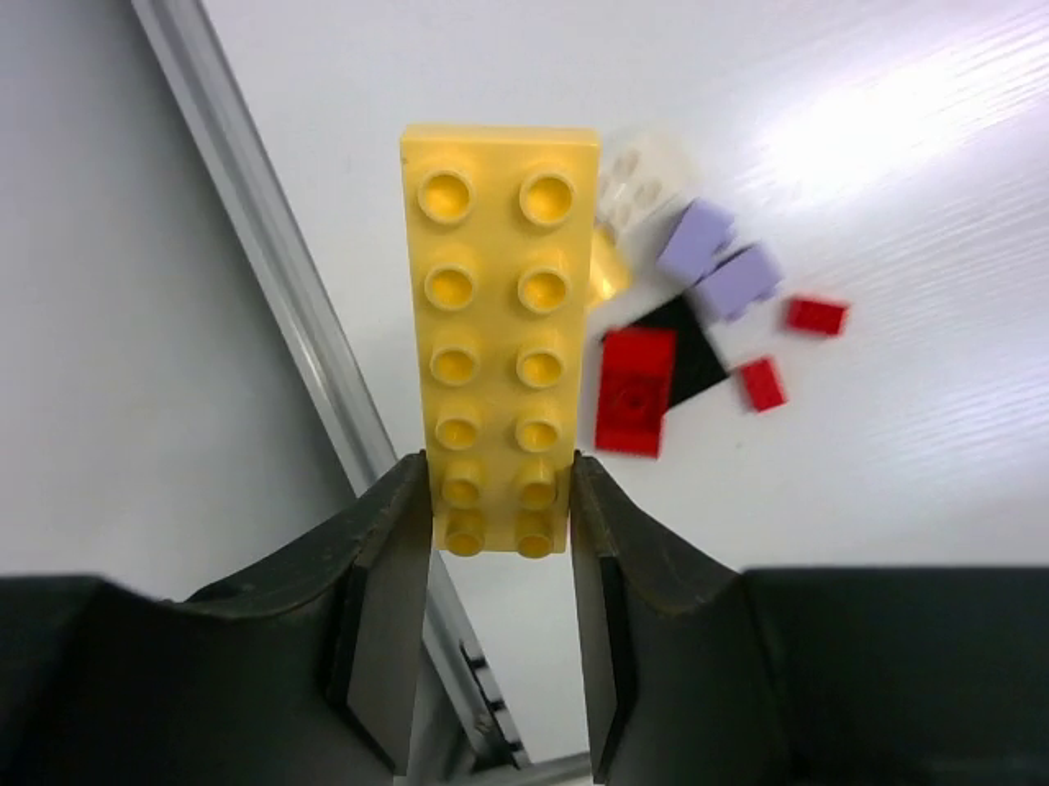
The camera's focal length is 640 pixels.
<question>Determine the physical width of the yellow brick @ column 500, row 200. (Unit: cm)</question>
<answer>3.0</answer>
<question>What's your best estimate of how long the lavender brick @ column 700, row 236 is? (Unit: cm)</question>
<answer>3.4</answer>
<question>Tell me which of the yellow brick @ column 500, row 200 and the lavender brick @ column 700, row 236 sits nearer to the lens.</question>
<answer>yellow brick</answer>
